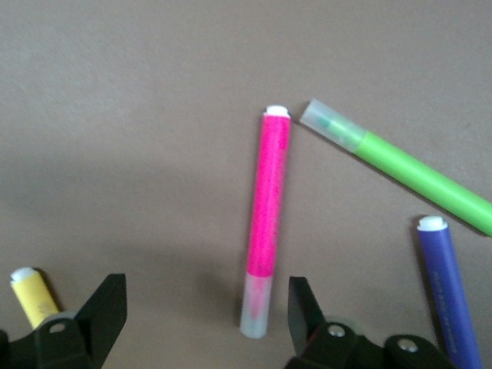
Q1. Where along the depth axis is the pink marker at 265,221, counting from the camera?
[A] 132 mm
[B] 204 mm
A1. B

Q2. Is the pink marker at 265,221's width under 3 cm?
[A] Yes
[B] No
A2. A

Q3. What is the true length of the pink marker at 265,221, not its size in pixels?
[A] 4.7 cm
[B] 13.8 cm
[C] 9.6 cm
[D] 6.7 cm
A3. B

